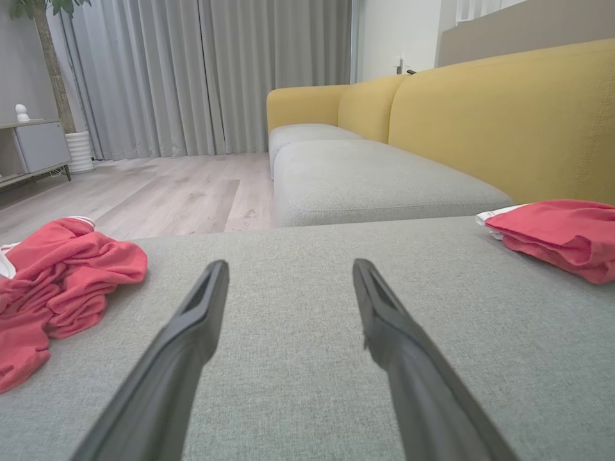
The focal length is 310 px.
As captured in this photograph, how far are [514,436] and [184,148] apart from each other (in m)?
3.91

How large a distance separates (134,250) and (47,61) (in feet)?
10.99

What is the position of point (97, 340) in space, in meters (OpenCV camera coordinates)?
(-0.182, 0.095, 0.254)

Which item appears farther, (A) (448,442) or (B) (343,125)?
(B) (343,125)

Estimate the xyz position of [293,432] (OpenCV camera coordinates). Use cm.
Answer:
(-0.9, 12.4, 18.5)

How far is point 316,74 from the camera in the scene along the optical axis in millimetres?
3547

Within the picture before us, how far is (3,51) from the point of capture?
2.26m

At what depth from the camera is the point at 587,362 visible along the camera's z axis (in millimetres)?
229

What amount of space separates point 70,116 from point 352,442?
11.900 feet

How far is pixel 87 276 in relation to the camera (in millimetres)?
273

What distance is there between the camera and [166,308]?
0.29m

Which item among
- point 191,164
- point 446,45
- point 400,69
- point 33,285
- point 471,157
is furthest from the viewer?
point 191,164

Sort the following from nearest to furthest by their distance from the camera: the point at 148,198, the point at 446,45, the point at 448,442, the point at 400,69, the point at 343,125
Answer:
the point at 448,442 < the point at 446,45 < the point at 148,198 < the point at 400,69 < the point at 343,125

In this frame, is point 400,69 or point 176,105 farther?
point 176,105

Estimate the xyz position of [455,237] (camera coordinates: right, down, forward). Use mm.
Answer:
(193, 10, 421)

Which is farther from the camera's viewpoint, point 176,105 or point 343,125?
point 176,105

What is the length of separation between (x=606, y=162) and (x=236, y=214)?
1.45 metres

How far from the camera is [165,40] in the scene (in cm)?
321.1

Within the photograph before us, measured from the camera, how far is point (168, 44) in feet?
10.59

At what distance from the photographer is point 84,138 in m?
2.76

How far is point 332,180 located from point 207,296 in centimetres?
76.6

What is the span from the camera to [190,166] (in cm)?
299.4

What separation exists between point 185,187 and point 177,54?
192.9cm
